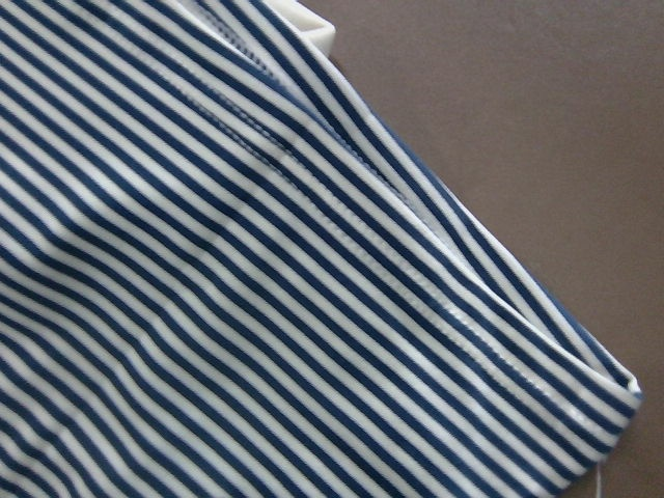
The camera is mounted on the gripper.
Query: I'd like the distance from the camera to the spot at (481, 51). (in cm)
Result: 15.6 centimeters
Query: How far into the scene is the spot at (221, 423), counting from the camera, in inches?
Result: 5.7 inches
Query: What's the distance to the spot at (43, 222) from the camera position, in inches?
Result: 5.7 inches
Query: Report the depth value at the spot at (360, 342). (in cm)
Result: 14.7 centimeters
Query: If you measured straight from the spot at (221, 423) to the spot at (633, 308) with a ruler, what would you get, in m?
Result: 0.132 meters
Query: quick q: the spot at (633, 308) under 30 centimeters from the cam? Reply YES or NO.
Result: YES
